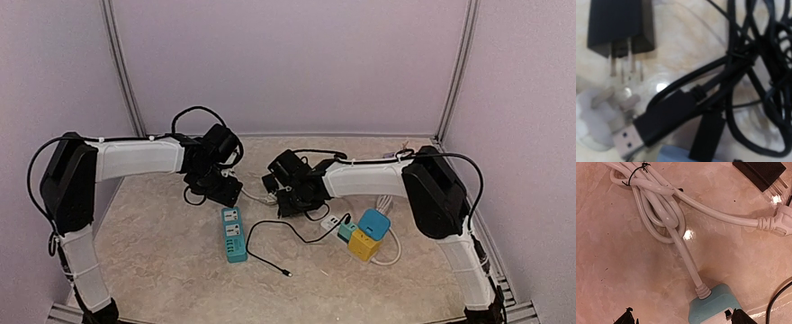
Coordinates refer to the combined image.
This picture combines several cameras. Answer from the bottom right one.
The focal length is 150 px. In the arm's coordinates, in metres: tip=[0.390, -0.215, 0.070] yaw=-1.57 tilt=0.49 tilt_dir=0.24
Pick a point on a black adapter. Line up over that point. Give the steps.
Black adapter: at (760, 165)
Spot straight below the gripper: (690, 293)
Error right in the picture ≈ 0.076 m
Error up in the picture ≈ 0.128 m
Picture right, in the arm's axes = (cos(yaw), sin(yaw)) = (cos(-1.57), sin(-1.57)) = (0.001, -1.000)
Picture up, in the arm's axes = (-sin(yaw), cos(yaw)) = (1.000, 0.001)
Move = error right · picture right + error up · picture up = 0.076 · (0.001, -1.000) + 0.128 · (1.000, 0.001) = (0.128, -0.076) m
Goal = tip + move = (0.390, -0.215) + (0.128, -0.076) = (0.518, -0.291) m
Length of the move = √(0.128² + (-0.076)²) = 0.149 m
Lined up before the move (within 0.02 m)? 0.149 ≥ 0.02, so no
